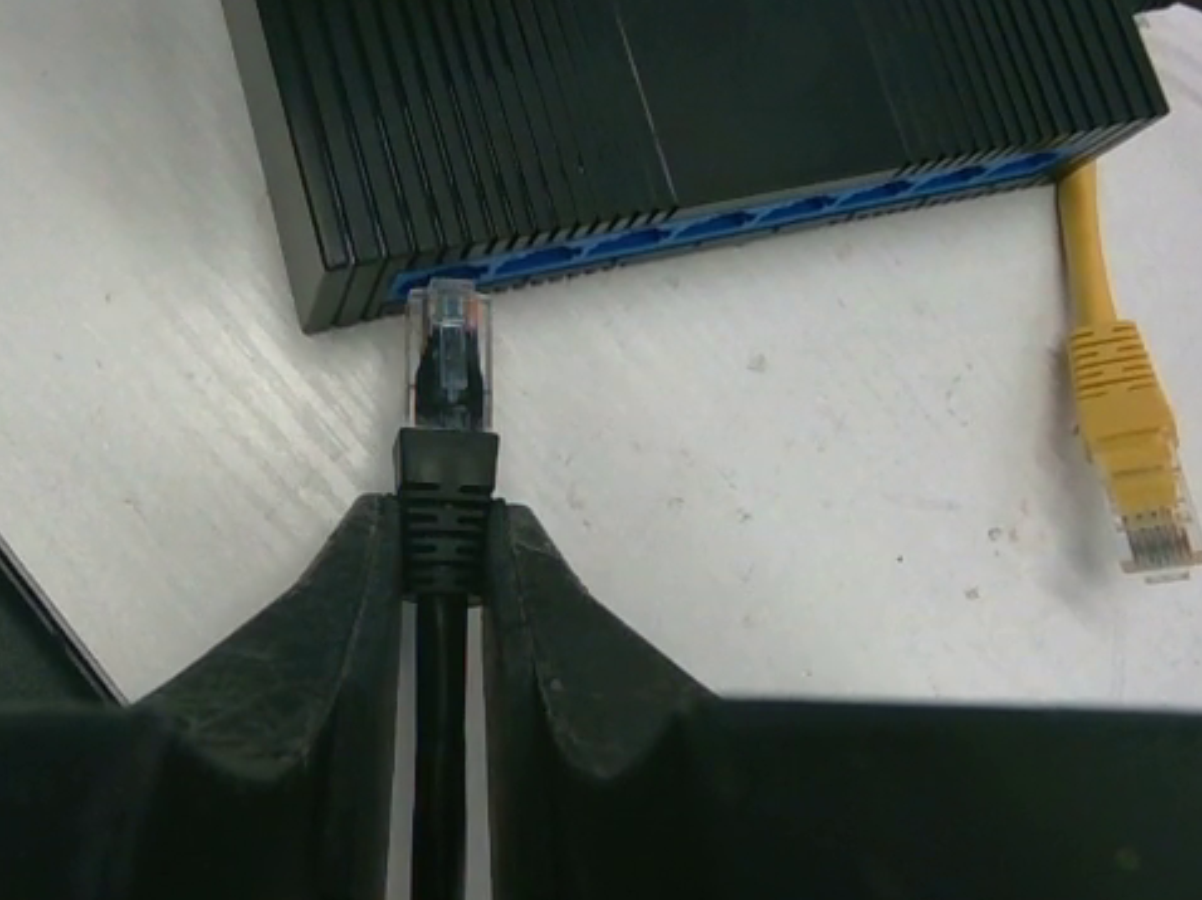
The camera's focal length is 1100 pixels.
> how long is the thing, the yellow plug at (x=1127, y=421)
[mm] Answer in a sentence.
In real life, the yellow plug at (x=1127, y=421) is about 44 millimetres long.
